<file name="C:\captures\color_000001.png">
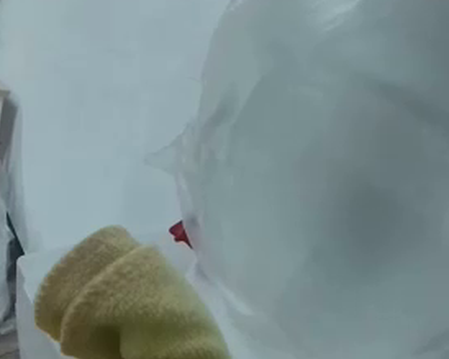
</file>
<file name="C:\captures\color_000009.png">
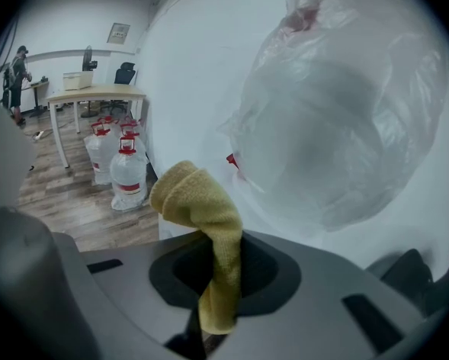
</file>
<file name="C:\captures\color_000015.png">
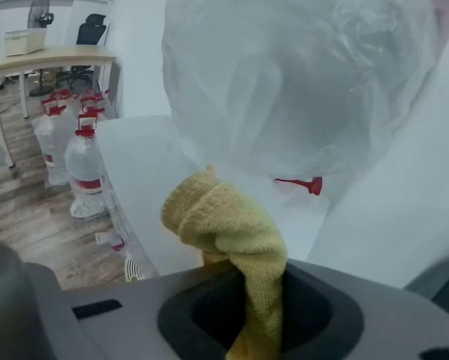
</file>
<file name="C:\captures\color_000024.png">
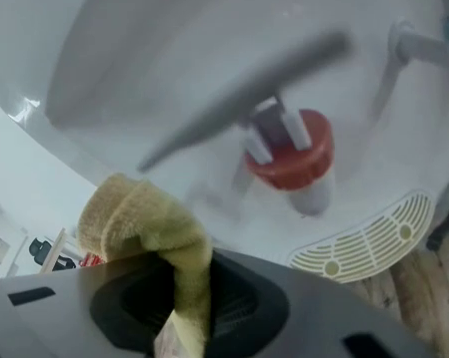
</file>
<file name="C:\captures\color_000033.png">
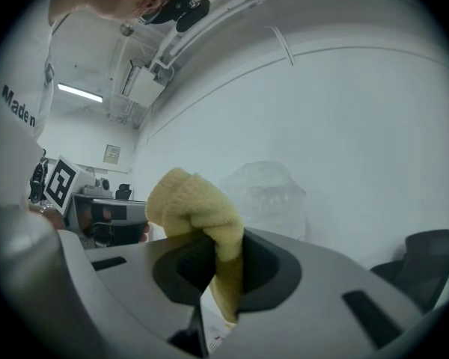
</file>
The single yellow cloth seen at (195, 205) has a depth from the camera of 8.1 centimeters.
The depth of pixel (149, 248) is 6.3 centimeters.
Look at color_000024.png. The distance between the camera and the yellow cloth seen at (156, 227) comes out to 7.6 centimeters.
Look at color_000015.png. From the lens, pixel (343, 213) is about 23.4 centimeters away.
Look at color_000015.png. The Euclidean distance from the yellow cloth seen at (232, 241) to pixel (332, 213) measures 25.8 centimeters.
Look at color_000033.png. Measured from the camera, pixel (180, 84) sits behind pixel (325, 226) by 101.8 centimeters.
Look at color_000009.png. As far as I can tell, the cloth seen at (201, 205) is 8.6 centimeters from the camera.
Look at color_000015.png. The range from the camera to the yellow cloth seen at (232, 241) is 8.6 centimeters.
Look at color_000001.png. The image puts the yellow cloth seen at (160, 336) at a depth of 7.0 centimeters.
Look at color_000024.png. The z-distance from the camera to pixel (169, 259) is 7.9 centimeters.
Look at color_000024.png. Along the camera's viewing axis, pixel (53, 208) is 61.1 centimeters out.
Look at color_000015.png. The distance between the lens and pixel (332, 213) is 24.9 centimeters.
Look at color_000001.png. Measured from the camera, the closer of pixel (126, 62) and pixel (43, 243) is pixel (126, 62).
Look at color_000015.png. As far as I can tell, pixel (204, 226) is 8.6 centimeters from the camera.
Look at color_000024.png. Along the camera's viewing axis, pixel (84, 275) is 4.6 centimeters out.
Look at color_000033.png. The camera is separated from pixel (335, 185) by 32.2 centimeters.
